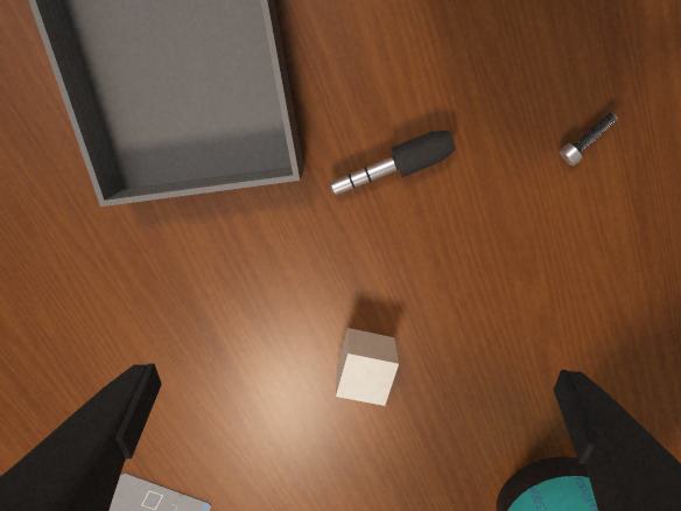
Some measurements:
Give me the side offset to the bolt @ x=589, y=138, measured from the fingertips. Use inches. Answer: right: 3.8 in
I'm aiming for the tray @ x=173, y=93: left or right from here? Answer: left
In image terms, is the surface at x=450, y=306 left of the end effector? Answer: no
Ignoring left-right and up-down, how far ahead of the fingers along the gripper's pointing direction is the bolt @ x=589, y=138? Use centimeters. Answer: 12.3 cm
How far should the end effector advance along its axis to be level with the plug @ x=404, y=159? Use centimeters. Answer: 11.2 cm
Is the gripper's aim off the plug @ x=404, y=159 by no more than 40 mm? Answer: yes
